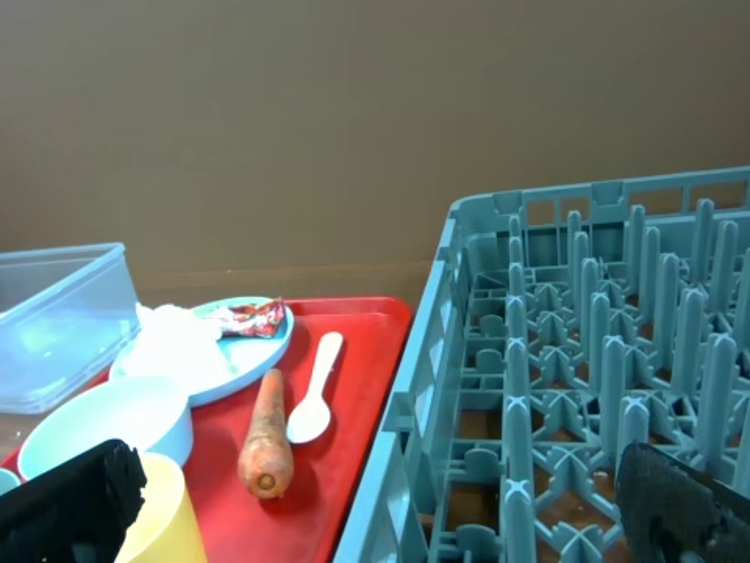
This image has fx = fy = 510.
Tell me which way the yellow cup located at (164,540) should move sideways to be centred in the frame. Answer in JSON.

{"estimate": "right"}

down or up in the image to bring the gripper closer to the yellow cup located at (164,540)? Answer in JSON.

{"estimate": "down"}

